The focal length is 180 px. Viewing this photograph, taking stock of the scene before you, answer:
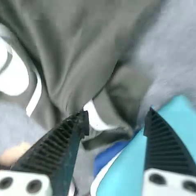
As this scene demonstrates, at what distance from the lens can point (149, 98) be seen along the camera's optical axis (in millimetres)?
209

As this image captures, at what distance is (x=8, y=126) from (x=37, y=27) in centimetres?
14.5

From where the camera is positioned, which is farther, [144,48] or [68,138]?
[144,48]

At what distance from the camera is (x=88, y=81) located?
196 millimetres

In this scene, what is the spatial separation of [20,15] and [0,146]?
0.20m

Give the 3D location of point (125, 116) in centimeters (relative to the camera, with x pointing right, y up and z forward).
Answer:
(3.3, -2.2, 22.1)

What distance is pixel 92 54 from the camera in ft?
0.60

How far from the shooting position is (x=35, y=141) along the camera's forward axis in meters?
0.26

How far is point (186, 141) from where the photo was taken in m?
0.19

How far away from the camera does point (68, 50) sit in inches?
7.26

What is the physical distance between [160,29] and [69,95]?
11.1 centimetres

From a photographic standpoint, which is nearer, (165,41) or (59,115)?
(165,41)

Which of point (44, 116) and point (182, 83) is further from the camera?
point (44, 116)

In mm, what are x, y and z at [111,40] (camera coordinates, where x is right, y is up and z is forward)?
(13, 54, 175)

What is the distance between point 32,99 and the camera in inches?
8.54

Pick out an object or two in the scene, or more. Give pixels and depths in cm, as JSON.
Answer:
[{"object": "teal shirt", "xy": [193, 139], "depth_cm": 19.2}]

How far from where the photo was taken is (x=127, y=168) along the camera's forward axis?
19.6 cm

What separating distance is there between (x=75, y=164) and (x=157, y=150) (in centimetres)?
20.1
